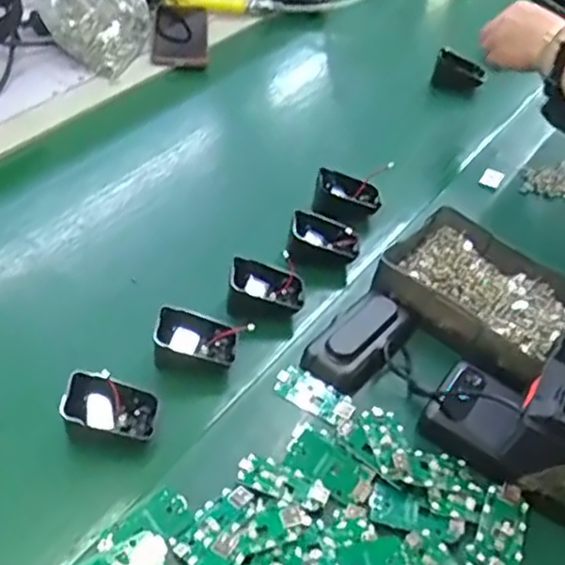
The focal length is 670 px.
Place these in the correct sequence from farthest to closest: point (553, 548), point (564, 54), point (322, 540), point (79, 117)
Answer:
point (79, 117) → point (564, 54) → point (553, 548) → point (322, 540)

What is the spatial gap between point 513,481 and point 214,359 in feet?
0.78

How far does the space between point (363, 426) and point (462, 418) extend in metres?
0.07

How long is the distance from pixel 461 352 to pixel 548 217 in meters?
0.30

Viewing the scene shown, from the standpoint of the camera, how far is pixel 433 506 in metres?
0.48

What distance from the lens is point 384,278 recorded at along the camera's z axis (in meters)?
0.61

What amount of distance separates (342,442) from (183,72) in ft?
2.07

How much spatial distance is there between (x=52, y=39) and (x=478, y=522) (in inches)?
32.04

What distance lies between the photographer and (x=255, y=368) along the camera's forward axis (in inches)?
22.43

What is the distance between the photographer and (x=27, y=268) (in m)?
0.64

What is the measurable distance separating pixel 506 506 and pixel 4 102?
27.61 inches

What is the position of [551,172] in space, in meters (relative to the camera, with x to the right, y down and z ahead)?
(0.303, -0.124, 0.809)

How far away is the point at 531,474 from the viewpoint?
487 millimetres

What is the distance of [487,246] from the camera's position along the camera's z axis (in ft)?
2.14

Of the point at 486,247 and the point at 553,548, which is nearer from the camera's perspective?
the point at 553,548

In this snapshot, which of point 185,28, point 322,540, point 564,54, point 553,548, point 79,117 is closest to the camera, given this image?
point 322,540

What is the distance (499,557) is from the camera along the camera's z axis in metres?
0.47

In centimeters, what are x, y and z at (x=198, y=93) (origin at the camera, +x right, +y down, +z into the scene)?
(-12.3, -27.4, 98.0)

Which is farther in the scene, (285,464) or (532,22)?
(532,22)

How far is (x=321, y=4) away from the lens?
1101 millimetres

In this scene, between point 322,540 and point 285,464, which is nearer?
point 322,540

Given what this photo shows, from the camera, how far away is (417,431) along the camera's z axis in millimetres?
536

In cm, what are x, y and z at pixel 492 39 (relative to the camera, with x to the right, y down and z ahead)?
(24.6, -28.7, 84.3)
